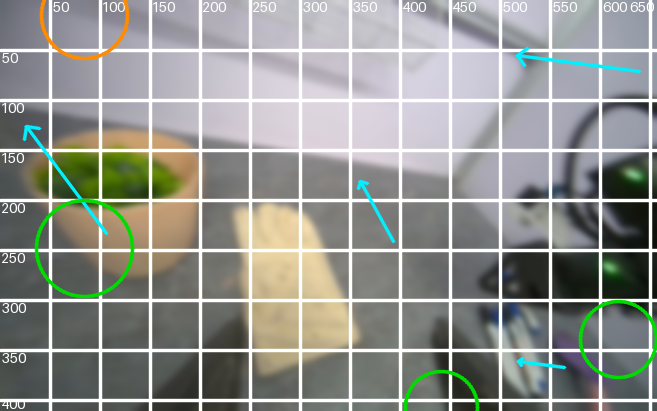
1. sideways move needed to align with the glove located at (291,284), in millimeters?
Left 56 mm
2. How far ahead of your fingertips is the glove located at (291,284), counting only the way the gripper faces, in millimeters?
185 mm
